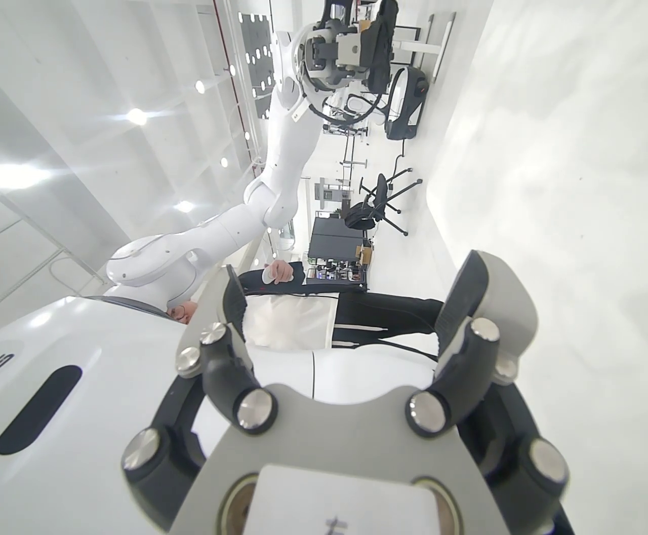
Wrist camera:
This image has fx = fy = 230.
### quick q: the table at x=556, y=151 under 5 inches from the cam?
nope

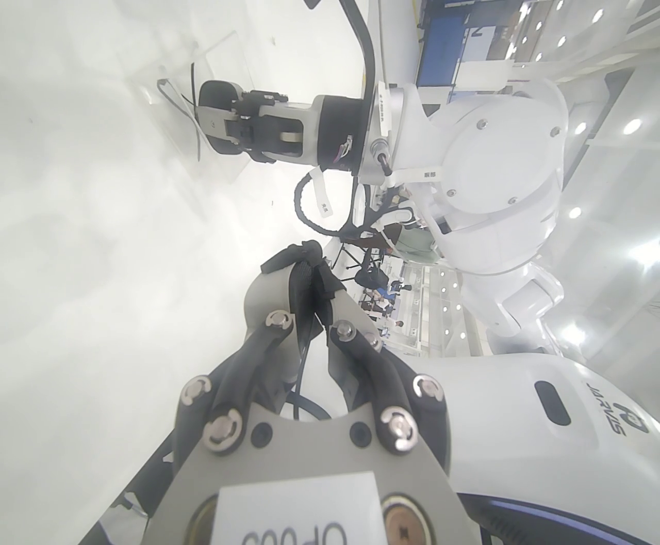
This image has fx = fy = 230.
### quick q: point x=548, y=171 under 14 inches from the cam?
yep

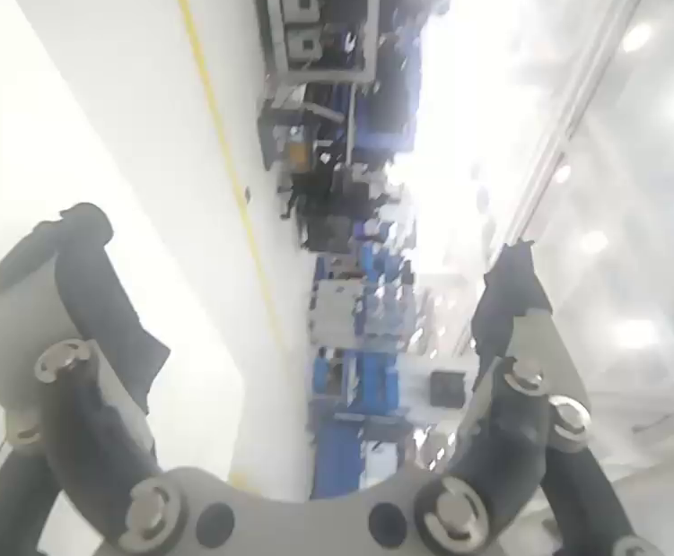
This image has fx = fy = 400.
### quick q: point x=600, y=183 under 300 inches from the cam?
yep

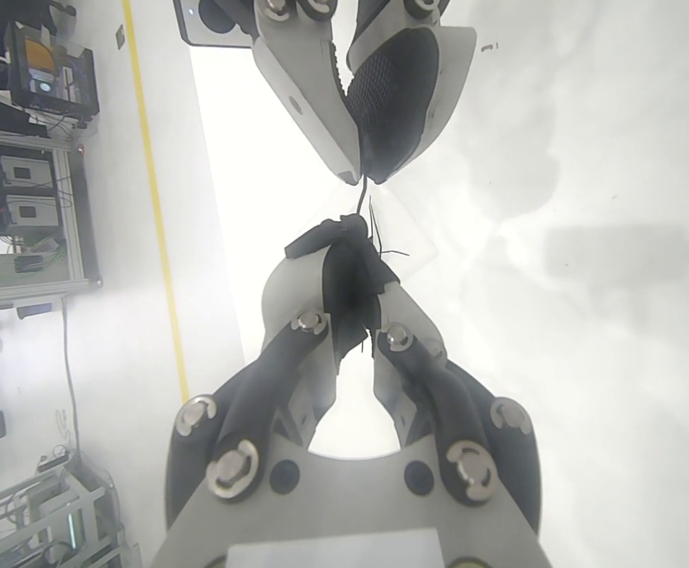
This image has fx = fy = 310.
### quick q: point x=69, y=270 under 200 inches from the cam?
yep

